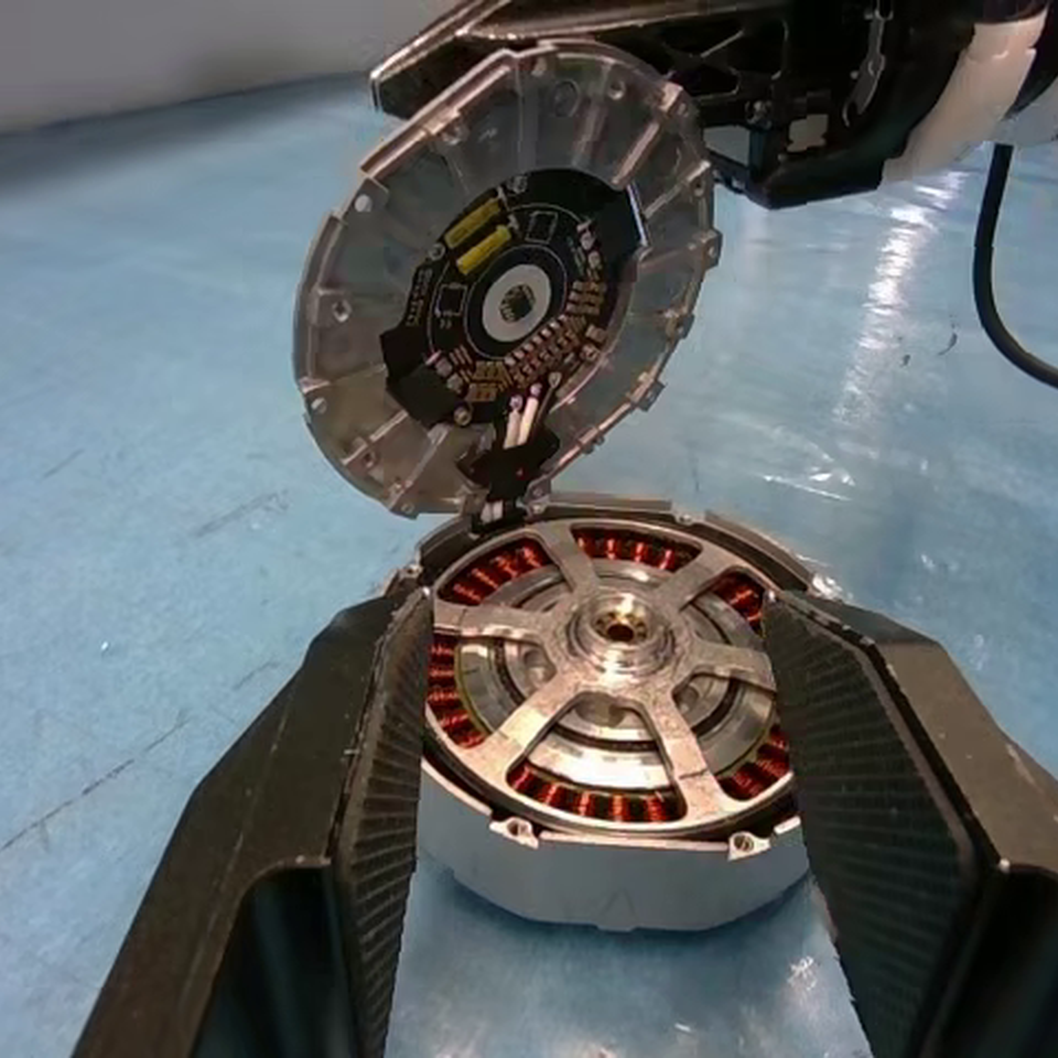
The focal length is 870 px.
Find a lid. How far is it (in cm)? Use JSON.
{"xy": [503, 285], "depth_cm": 14.8}
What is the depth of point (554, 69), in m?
0.119
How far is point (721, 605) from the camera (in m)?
0.174
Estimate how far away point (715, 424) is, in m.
0.296
